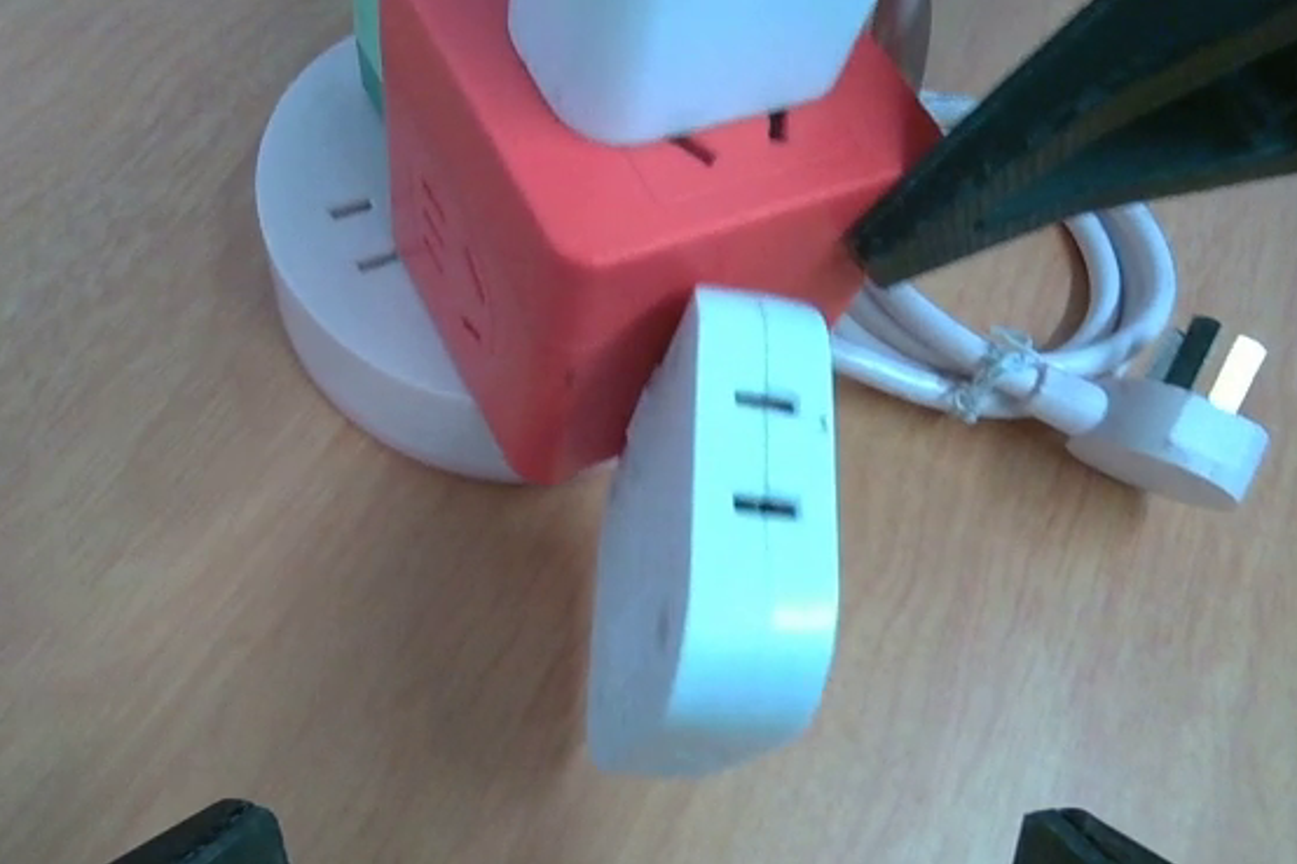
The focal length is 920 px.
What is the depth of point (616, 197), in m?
0.106
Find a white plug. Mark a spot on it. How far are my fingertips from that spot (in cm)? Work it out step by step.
Where the fingertips would meet: at (651, 858), depth ≈ 9.5 cm
White plug: at (635, 59), depth ≈ 9.7 cm
Forward = object depth - fingertip depth = 9.7 - 9.5 = 0.2 cm
Right of the fingertips ≈ -0.2 cm
Down from the fingertips ≈ -8.4 cm
Distance = √(forward² + right² + down²) = √(0.2² + (-0.2)² + (-8.4)²) = 8.4 cm
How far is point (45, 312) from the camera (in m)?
0.181
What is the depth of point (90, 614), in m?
0.161
